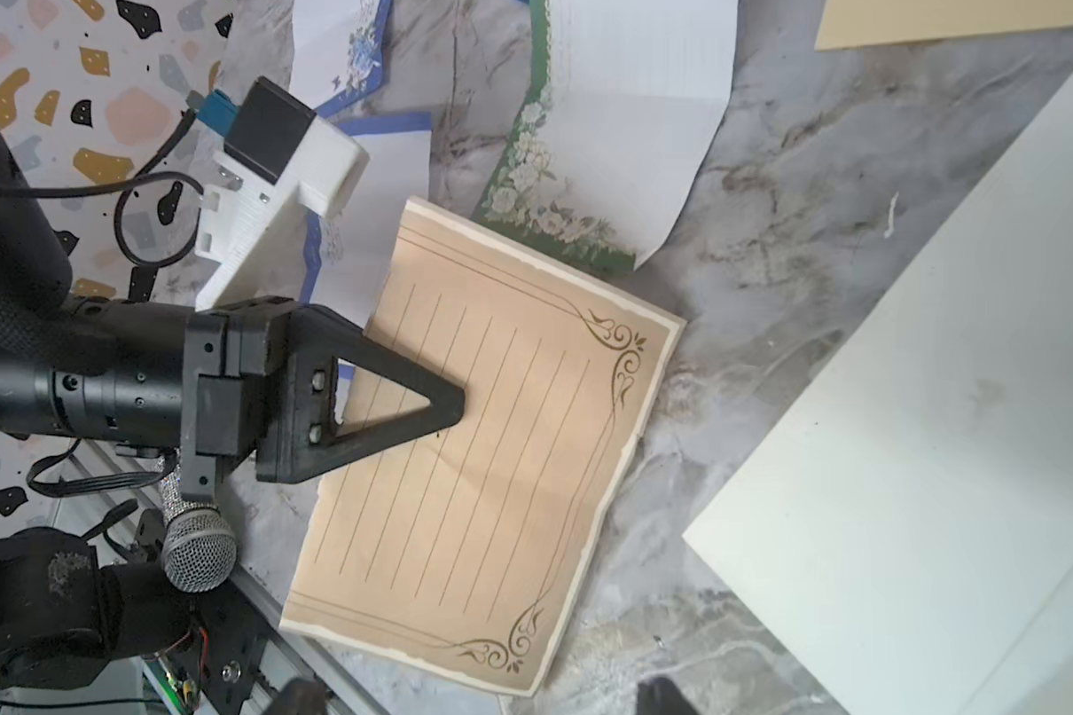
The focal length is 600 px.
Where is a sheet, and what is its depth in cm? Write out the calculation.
Pixel: (450, 536)
Edge pixels: (420, 666), (546, 258)
Span in pixels = √((546 − 420)² + (666 − 258)²) = 427 px
Actual span ≈ 18.2 cm
Depth = focal length × actual span / span in pixels = 600 × 18.2 / 427 = 25.6 cm
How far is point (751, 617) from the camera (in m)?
0.247
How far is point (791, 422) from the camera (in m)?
0.249
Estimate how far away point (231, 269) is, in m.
0.228
